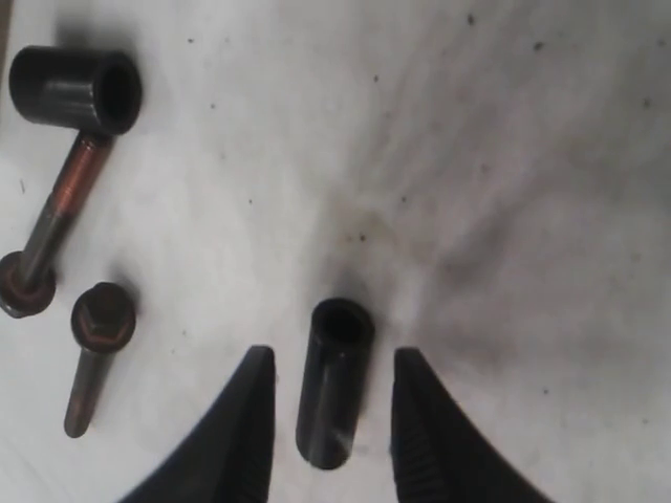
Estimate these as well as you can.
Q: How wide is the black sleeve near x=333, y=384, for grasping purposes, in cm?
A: It's about 1.6 cm across.
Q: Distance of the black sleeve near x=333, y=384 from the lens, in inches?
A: About 5.3 in from the camera.
